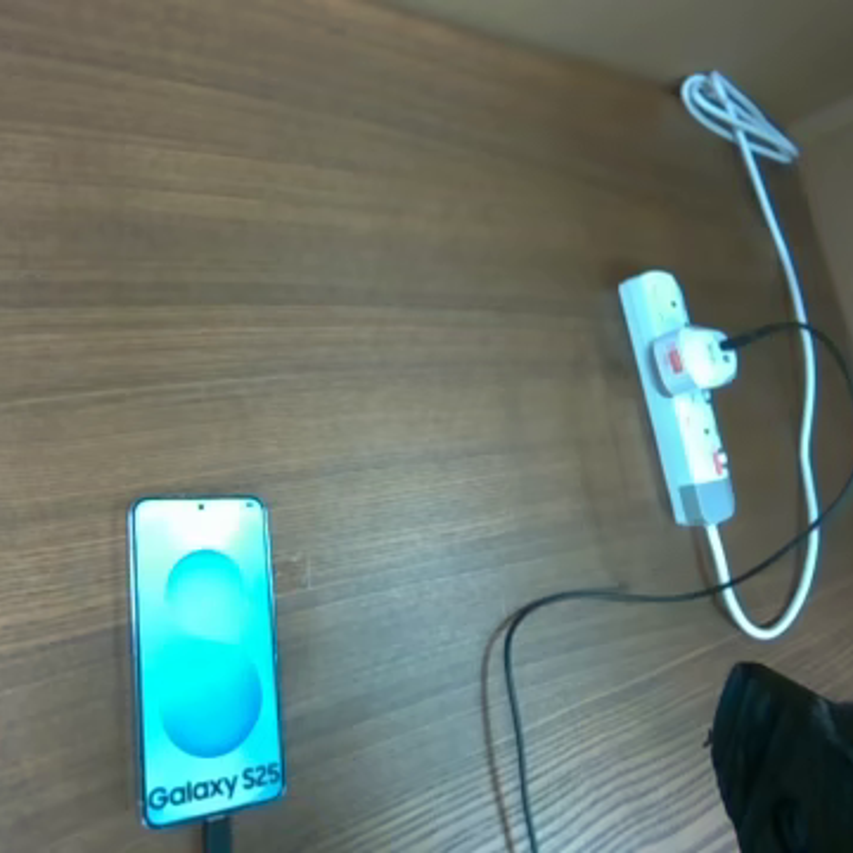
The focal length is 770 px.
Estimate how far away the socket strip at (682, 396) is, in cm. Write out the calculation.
Physical size ≈ 4.8 cm
Endpoints: (648, 405), (706, 391)
Apparent size = √((706 - 648)² + (405 - 391)²) = 60 px
Distance = focal length × physical size / apparent size = 770 × 4.8 / 60 = 61.6 cm
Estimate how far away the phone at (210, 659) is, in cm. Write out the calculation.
Physical size ≈ 6.7 cm
Endpoints: (135, 663), (275, 656)
Apparent size = √((275 - 135)² + (663 - 656)²) = 140 px
Distance = focal length × physical size / apparent size = 770 × 6.7 / 140 = 36.9 cm
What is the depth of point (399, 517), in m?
0.45
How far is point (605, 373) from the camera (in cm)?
59.1
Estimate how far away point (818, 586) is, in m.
0.70
